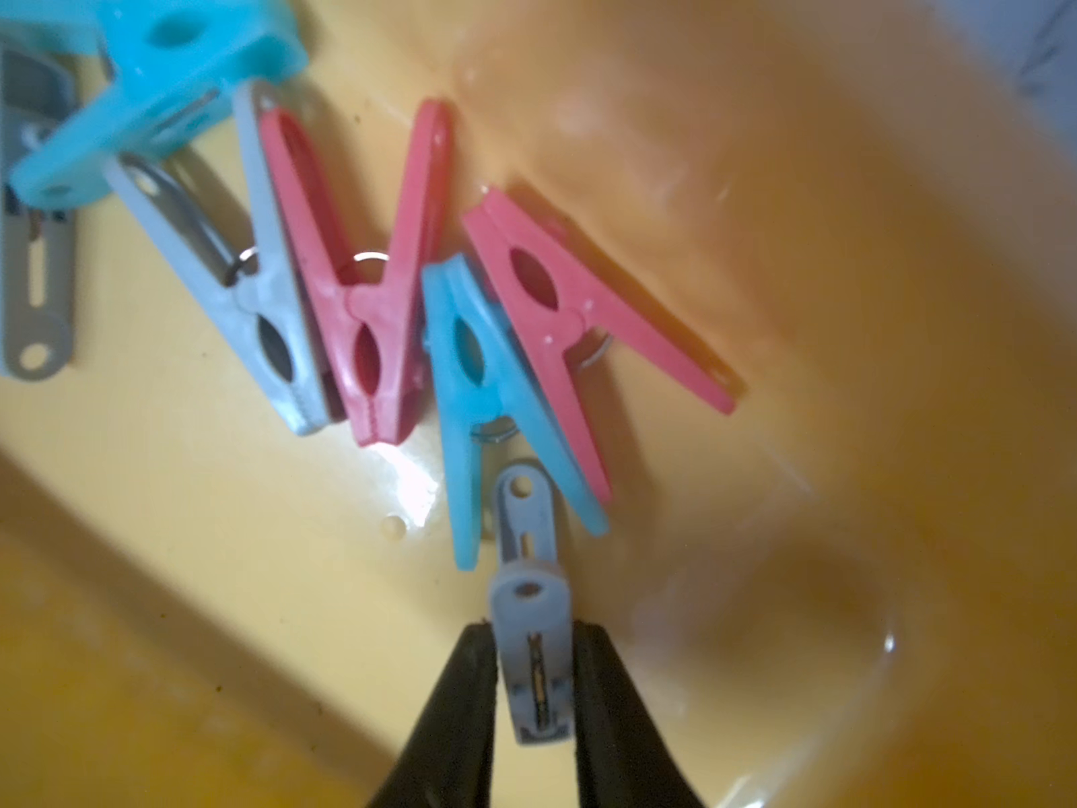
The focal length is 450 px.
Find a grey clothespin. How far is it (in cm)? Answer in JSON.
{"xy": [531, 613], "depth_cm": 8.7}
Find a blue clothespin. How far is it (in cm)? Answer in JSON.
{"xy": [481, 391], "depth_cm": 8.1}
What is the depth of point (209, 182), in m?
0.087
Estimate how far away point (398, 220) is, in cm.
7.4
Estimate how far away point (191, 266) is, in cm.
7.8
